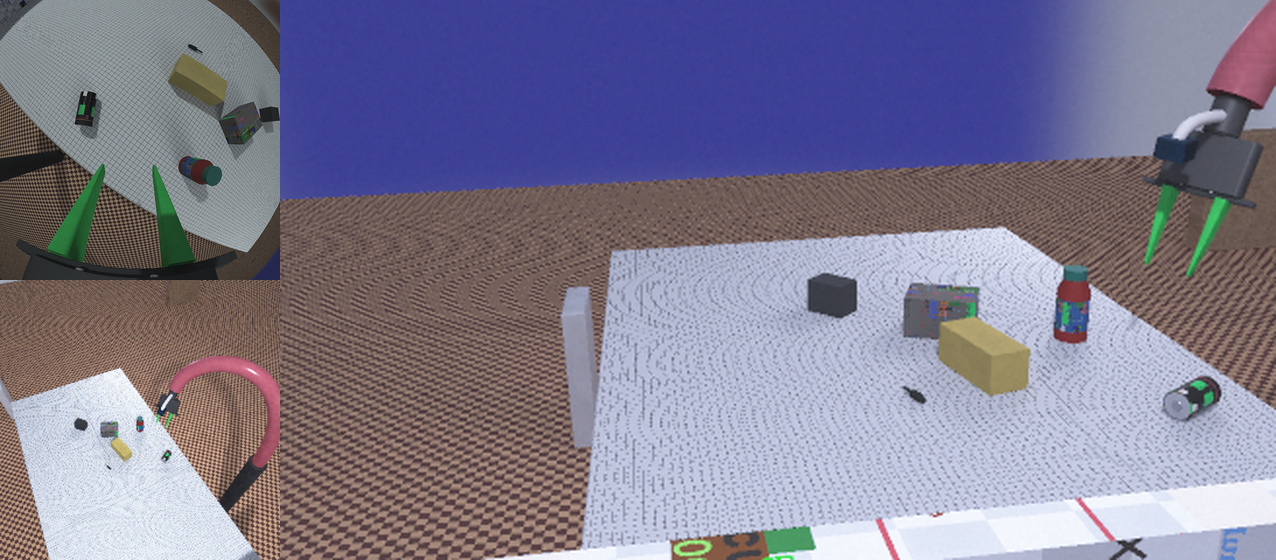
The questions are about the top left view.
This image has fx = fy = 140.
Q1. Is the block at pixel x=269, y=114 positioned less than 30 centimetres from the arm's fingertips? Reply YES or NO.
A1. NO

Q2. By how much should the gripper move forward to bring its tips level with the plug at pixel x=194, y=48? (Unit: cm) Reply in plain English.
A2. For the fingertips to be even with the plug at pixel x=194, y=48, the arm must advance 22.8 centimetres.

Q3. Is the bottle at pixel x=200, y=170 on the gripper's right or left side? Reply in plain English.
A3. With respect to the fingers, the bottle at pixel x=200, y=170 is located on the right.

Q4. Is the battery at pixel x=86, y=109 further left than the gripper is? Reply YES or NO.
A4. YES

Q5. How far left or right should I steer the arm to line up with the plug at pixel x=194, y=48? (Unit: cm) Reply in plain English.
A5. The side-to-side move that centers the gripper on the plug at pixel x=194, y=48 is 14.8 centimetres right.

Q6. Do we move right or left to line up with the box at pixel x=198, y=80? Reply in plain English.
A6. With the gripper as reference, the box at pixel x=198, y=80 sits to the right.

